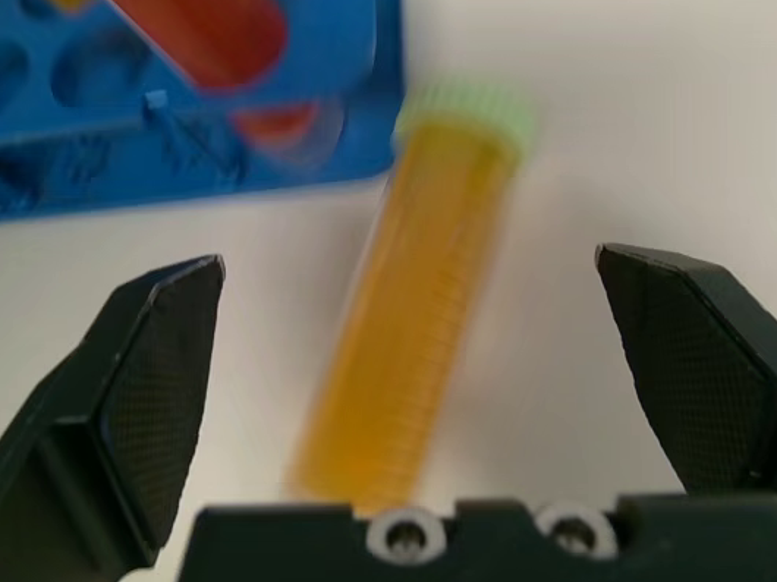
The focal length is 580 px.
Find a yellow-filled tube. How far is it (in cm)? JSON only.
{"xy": [409, 293], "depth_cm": 13.4}
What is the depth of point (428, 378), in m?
0.13
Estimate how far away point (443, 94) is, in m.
0.15
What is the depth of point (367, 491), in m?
0.12
